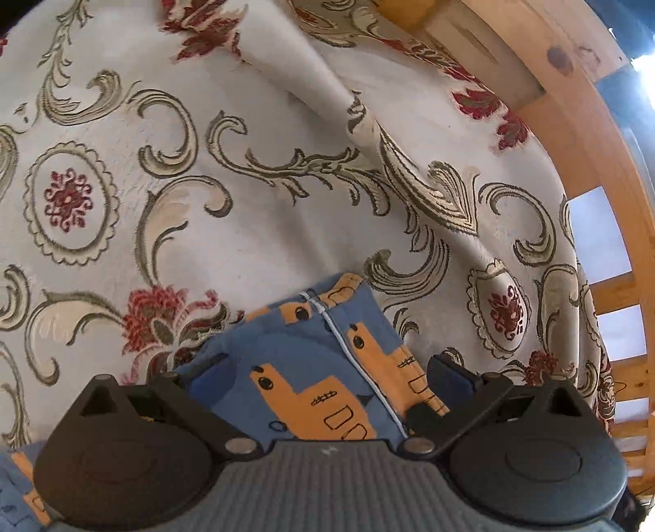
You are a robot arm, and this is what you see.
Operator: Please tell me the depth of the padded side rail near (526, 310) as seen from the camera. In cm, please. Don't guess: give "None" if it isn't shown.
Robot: None
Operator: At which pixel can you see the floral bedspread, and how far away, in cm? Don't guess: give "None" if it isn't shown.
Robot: (254, 229), 17.6 centimetres
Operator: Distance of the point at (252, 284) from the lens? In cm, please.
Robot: ~16.8 centimetres
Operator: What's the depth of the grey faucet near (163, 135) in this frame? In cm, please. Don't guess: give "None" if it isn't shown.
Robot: None
